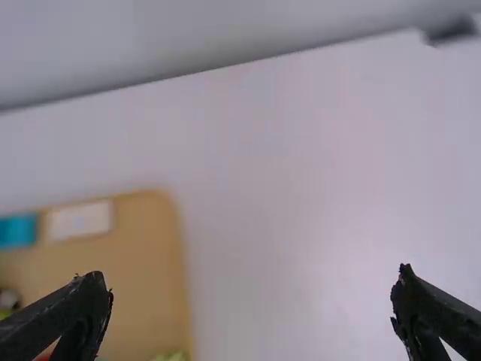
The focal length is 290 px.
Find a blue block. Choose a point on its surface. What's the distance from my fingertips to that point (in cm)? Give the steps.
Where the fingertips would meet: pixel (248, 289), depth ~ 9.5 cm
Blue block: pixel (15, 231), depth ~ 29.7 cm
Ahead = object depth - fingertip depth = 29.7 - 9.5 = 20.2 cm
Right of the fingertips ~ -23.7 cm
Down from the fingertips ~ 1.5 cm
Straight-line distance = sqrt(ahead**2 + right**2 + down**2) = sqrt(20.2**2 + (-23.7)**2 + 1.5**2) = 31.2 cm
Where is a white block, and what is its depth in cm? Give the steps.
Location: (77, 219)
Opposite edges: (75, 205), (81, 237)
Apparent size = sqrt((81 - 75)**2 + (237 - 205)**2) = 33 px
Physical size ~ 3.5 cm
Distance from the camera = focal length * physical size / apparent size = 290 * 3.5 / 33 = 30.8 cm
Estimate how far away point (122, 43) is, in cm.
32.1
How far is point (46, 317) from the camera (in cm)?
6.7
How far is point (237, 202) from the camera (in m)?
0.316
